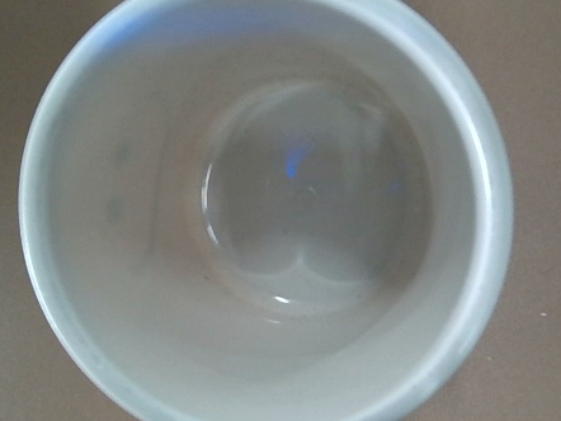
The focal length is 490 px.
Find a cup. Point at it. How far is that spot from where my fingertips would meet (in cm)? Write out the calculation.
Where the fingertips would meet: at (300, 410), depth ≈ 16.4 cm
Cup: at (267, 178), depth ≈ 17.6 cm
Ahead = object depth - fingertip depth = 17.6 - 16.4 = 1.2 cm
Right of the fingertips ≈ -1.3 cm
Down from the fingertips ≈ -7.9 cm
Straight-line distance = √(ahead² + right² + down²) = √(1.2² + (-1.3)² + (-7.9)²) = 8.1 cm
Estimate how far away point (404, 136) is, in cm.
17.3
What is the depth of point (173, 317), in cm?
12.8
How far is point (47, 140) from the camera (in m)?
0.095
